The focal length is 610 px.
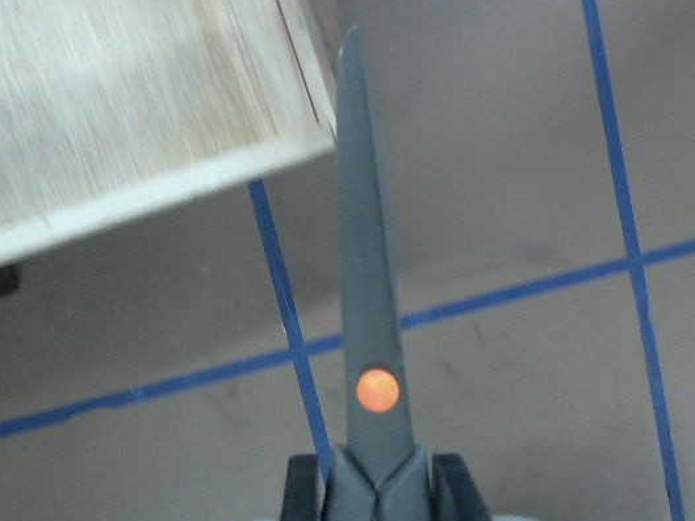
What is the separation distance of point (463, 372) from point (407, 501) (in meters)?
0.268

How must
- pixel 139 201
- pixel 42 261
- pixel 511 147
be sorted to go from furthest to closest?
pixel 511 147, pixel 42 261, pixel 139 201

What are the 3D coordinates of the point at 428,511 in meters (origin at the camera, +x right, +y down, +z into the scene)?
(0.020, 0.063, 0.152)

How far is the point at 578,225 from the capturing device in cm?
41.4

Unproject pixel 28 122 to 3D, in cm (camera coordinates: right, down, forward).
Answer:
(-13.1, -5.7, 24.8)

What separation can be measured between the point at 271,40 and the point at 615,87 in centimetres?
26.2

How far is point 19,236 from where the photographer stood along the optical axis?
0.677 feet

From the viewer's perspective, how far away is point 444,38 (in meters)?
0.389

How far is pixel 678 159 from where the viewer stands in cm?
42.1

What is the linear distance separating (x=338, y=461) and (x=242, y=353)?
24.2cm

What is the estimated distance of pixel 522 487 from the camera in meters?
0.426

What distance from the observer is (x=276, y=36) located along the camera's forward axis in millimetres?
247

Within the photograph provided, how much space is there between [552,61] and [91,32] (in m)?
0.284

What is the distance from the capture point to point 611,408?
431 millimetres

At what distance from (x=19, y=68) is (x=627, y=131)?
0.362 m

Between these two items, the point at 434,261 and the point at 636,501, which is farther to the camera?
the point at 636,501

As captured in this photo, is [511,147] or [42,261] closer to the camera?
[42,261]

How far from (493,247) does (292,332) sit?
144mm

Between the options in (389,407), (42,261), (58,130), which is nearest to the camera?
(389,407)

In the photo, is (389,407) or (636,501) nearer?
(389,407)

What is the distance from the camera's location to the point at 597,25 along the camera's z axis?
403 millimetres

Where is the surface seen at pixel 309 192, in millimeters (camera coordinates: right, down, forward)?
(-24, -43, 385)

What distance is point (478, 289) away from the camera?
40.8 centimetres
